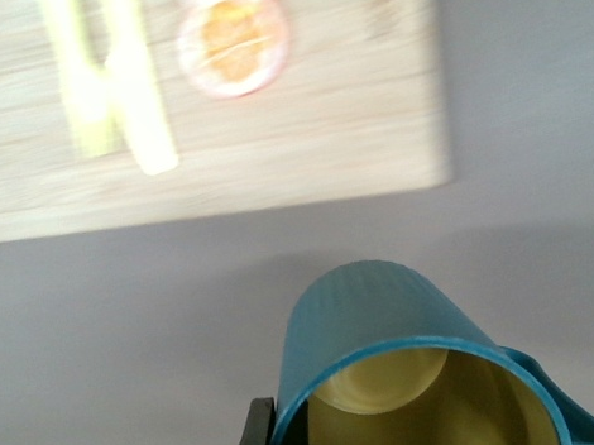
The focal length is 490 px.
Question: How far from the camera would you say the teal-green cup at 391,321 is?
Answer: 139 millimeters

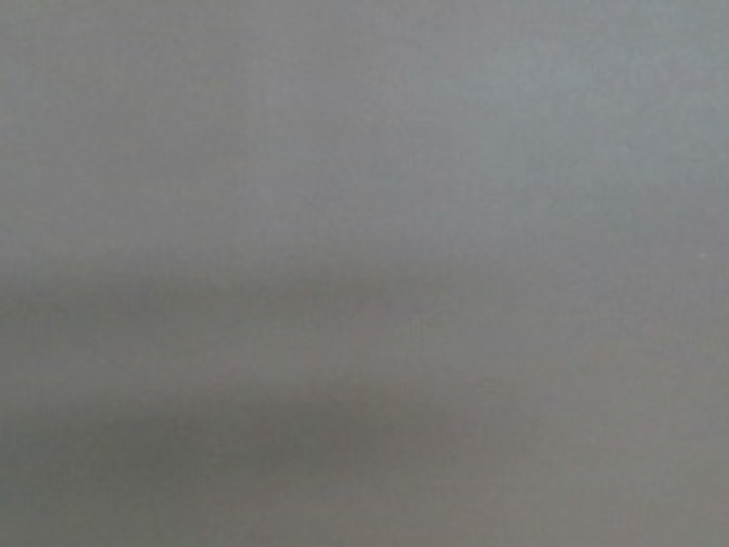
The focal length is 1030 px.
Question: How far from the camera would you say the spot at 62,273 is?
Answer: 636 millimeters

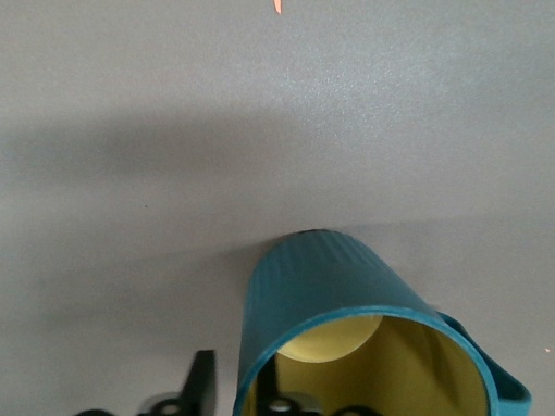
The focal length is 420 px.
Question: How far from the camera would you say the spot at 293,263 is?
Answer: 171 millimeters

